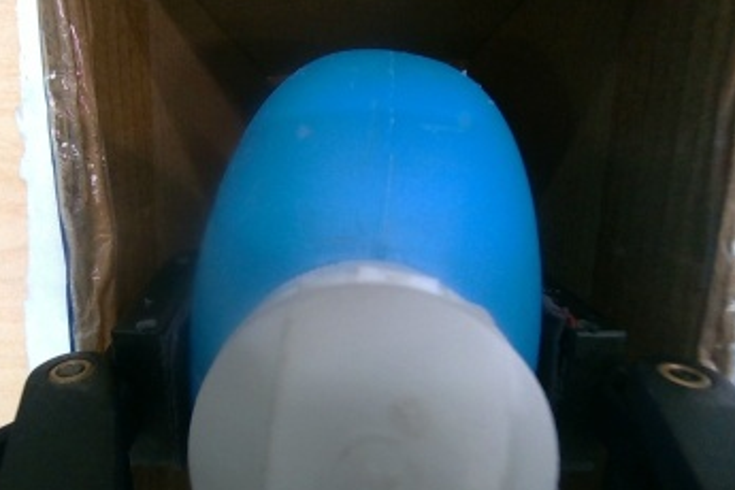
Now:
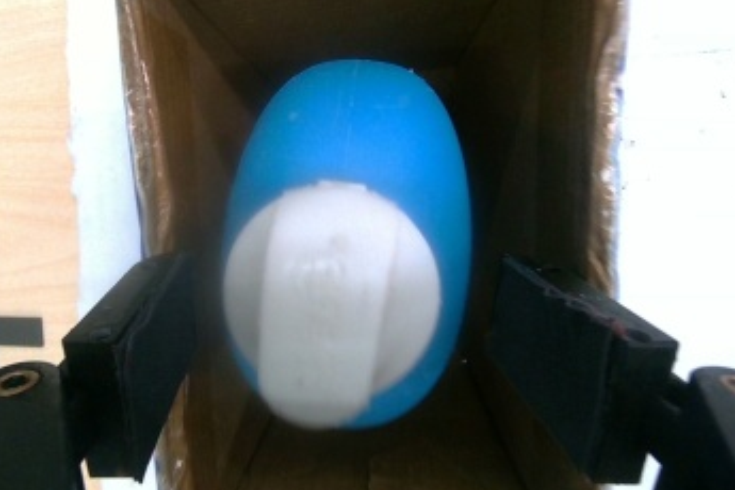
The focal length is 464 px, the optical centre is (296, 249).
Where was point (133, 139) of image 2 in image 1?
[56, 145]
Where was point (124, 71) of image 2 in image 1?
[44, 43]
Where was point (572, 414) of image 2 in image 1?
on the gripper
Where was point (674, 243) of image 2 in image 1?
hidden
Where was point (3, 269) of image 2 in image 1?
out of view
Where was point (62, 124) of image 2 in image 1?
[13, 95]
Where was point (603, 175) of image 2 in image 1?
out of view
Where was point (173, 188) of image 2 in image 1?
[117, 213]
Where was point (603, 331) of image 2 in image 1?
on the gripper
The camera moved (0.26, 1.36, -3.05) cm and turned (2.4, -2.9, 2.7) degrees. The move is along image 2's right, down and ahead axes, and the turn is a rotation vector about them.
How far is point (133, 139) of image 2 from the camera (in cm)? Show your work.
Same point in image 1: (56, 145)
Lens distortion: small
Without the rotation = (56, 145) rotated by (-2.4, 2.9, -2.7) degrees = (83, 178)
Shift in x = 83 - 133 = -50 px
Pixels from centre = 83 - 296 = -213 px
Depth = (focal length · move right - pixels from centre · move ahead) / shift = (464 · 0.26 - (-213) · (-3.05)) / (-50) = (120.64 - 649.65) / (-50) = -529.01 / (-50) = 10.6 cm
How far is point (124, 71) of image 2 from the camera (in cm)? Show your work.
Same point in image 1: (44, 43)
Lens distortion: small
Without the rotation = (44, 43) rotated by (-2.4, 2.9, -2.7) degrees = (69, 82)
Shift in x = 69 - 124 = -55 px
Pixels from centre = 69 - 296 = -227 px
Depth = (focal length · move right - pixels from centre · move ahead) / shift = (464 · 0.26 - (-227) · (-3.05)) / (-55) = (120.64 - 692.35) / (-55) = -571.71 / (-55) = 10.4 cm
